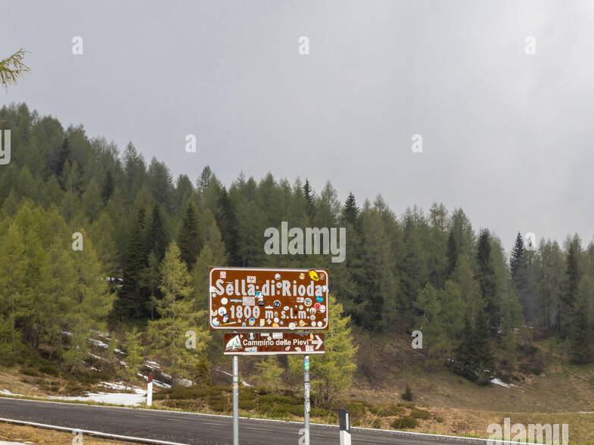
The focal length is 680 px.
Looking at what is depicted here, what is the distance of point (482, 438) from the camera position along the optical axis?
650 inches

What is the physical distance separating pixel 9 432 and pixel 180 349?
38.0m

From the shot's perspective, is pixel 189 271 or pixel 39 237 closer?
pixel 39 237

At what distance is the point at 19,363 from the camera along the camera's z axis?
159 ft

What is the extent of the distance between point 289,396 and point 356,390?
41.8 m

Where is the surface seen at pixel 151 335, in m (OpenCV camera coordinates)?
(-12.38, 9.60, 57.02)

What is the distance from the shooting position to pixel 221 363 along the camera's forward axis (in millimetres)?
66914

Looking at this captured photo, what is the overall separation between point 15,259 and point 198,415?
121ft

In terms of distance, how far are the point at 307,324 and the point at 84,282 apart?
53176 millimetres

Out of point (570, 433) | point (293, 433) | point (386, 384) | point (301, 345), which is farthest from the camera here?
point (386, 384)

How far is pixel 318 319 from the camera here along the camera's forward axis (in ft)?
33.1

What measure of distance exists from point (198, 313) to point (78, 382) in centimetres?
918

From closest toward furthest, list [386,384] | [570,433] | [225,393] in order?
[225,393], [570,433], [386,384]

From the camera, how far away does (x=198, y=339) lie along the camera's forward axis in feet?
173

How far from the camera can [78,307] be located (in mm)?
54580

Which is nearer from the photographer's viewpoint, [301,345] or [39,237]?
[301,345]

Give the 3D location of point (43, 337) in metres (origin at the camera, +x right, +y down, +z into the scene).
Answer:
(-20.81, 9.46, 55.13)

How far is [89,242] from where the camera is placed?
63.0 metres

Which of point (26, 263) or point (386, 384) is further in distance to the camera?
point (386, 384)

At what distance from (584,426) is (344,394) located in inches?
1257

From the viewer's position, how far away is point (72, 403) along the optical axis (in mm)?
24048

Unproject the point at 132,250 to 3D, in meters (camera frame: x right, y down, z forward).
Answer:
(-19.21, 3.35, 79.16)

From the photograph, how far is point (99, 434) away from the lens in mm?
15415
